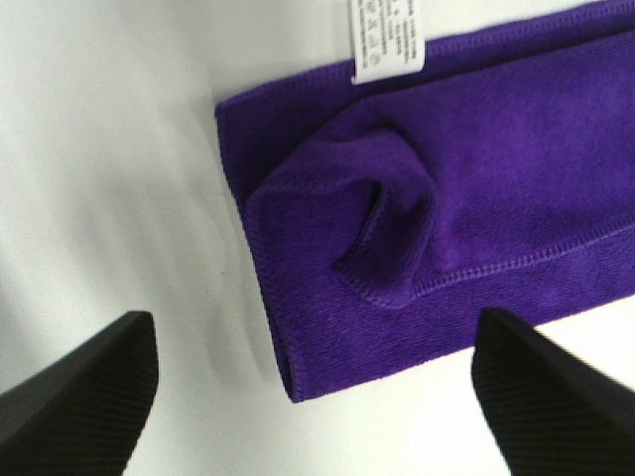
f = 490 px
vertical aim offset for the towel at (477, 169), gripper frame (cm) ... up 2
vertical aim offset for the tag at (386, 40), gripper frame (cm) ... up 7
end effector lateral offset to the towel at (477, 169) (cm) ... right 6
jaw tips to the towel at (477, 169) forward along the gripper's pointing direction (cm) ... 8
end effector approach offset of the tag at (386, 40) (cm) ... 10
the tag at (386, 40) lateral side relative to the gripper ... right
